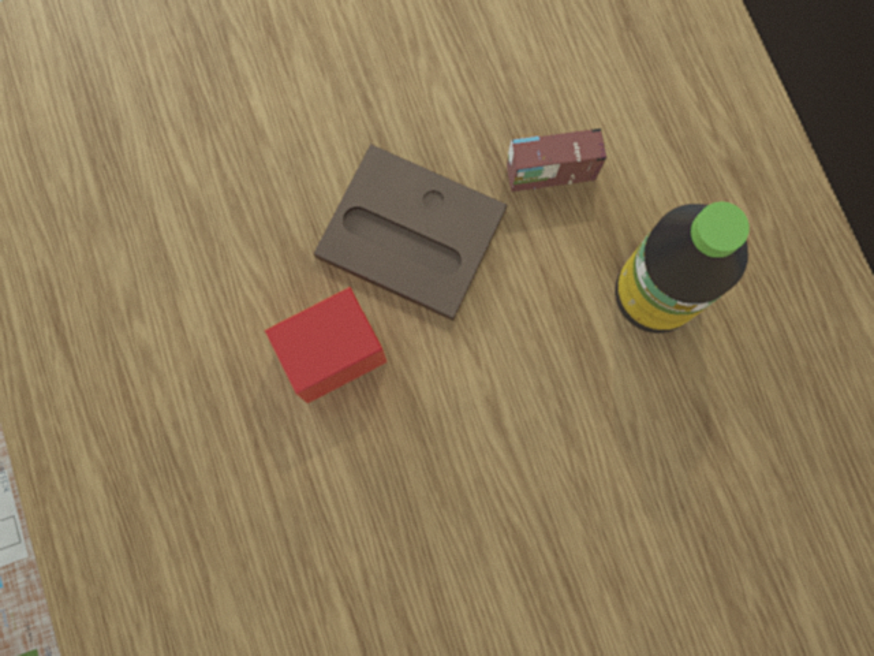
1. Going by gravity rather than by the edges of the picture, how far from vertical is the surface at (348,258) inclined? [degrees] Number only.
89
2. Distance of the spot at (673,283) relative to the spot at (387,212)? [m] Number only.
0.228
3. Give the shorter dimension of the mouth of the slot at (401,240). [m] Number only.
0.022
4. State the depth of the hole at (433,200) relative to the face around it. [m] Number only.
0.003
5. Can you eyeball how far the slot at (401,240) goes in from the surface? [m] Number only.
0.007
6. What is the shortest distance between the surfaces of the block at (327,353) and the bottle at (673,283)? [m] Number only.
0.179
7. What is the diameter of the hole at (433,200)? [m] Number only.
0.016
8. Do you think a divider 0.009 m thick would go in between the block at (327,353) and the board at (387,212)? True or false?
True.
